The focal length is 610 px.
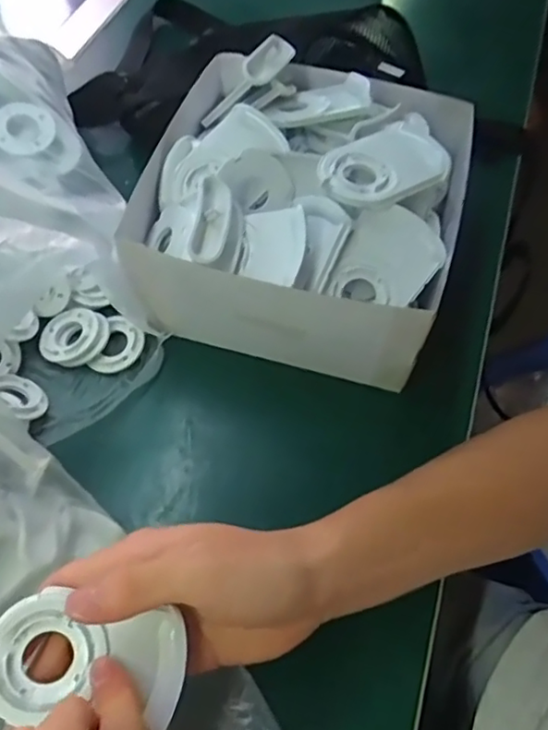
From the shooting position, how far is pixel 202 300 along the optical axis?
1.268ft

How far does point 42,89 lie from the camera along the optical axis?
18.28 inches

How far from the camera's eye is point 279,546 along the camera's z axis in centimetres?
27.1

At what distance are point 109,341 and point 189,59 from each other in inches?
14.41

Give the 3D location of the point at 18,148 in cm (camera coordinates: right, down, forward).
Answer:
(-18.2, -15.4, 43.0)

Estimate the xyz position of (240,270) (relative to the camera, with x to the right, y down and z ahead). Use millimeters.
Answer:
(-21, -59, 379)

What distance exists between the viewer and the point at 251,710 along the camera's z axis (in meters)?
0.31

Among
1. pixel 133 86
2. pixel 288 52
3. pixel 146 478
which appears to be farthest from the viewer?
pixel 133 86

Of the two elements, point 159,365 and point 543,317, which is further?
point 543,317

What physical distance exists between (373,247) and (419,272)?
0.108 ft

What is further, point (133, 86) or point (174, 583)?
point (133, 86)

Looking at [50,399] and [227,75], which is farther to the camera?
[227,75]

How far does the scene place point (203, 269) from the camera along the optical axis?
1.176 feet

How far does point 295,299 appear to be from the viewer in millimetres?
359

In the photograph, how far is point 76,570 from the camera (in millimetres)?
277

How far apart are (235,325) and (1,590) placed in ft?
0.67

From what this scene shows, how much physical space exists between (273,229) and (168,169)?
101mm

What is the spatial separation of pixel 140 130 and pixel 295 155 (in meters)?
0.20

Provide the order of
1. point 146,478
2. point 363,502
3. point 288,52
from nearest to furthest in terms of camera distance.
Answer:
point 363,502
point 146,478
point 288,52

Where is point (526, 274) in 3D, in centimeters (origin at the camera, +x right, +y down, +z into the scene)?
(29.2, -10.5, 70.7)

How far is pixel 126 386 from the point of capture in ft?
1.35

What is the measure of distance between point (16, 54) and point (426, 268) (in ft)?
1.19

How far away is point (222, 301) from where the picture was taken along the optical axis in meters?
0.38
